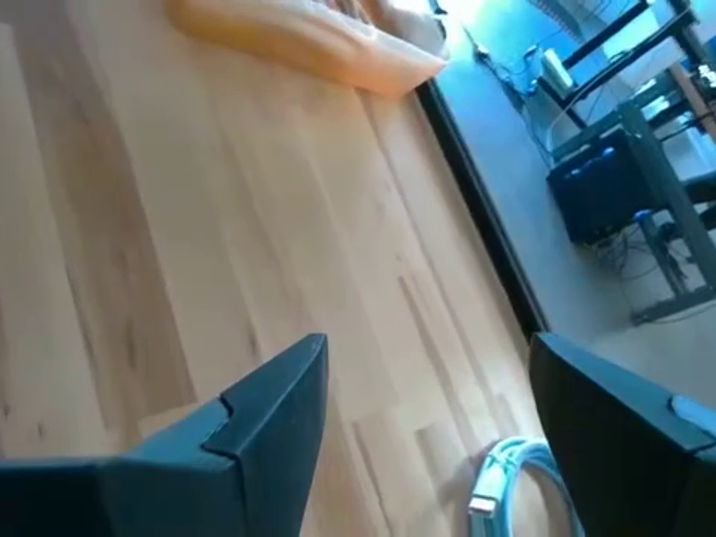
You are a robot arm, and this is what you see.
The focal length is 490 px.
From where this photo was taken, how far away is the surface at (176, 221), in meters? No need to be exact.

Estimated at 0.29 meters.

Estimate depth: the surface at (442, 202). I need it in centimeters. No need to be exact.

Somewhere near 48 centimeters.

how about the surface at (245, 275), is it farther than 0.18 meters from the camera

yes

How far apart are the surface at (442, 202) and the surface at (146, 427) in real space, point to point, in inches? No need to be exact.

Somewhere around 13 inches.

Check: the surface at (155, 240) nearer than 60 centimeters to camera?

yes

